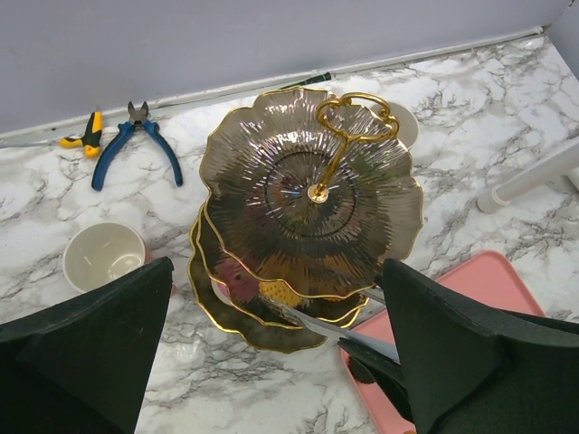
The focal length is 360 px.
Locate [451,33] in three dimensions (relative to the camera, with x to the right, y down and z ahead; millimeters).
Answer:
(303, -356, 667)

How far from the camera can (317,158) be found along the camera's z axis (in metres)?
0.296

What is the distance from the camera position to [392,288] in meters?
0.135

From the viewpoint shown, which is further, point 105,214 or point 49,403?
point 105,214

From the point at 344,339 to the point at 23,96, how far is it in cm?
52.2

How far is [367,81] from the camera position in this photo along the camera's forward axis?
0.633m

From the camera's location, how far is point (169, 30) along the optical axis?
460 mm

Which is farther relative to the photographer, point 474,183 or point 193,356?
point 474,183

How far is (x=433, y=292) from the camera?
103mm

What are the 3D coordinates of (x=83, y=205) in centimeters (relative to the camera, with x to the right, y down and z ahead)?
(-29.0, -2.2, 48.8)

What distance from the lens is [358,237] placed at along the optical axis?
276mm

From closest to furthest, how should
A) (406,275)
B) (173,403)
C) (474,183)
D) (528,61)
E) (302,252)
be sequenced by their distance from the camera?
(406,275) → (302,252) → (173,403) → (474,183) → (528,61)

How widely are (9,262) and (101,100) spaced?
0.841 ft

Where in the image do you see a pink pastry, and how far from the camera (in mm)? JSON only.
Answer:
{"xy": [236, 281], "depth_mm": 346}

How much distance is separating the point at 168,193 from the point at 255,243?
1.007 feet

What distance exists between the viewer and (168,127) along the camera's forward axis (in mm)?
546

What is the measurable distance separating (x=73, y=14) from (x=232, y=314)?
39.6 cm

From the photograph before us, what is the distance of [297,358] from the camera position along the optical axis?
464 millimetres

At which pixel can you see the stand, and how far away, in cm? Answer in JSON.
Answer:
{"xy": [311, 195], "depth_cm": 28.6}
